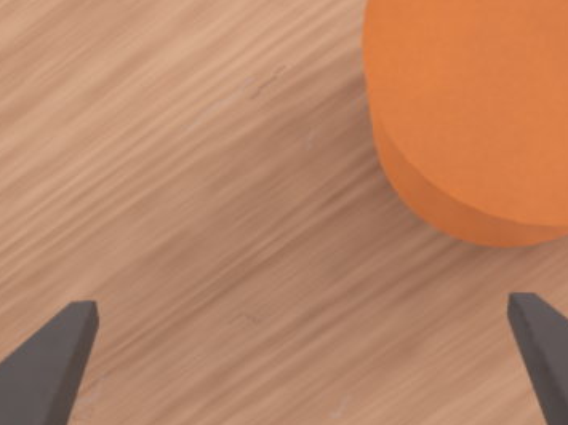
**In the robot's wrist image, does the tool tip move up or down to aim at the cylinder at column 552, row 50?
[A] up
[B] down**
A

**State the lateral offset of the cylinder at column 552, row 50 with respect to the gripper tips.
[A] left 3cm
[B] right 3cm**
B

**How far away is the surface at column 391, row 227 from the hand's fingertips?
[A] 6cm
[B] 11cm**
A

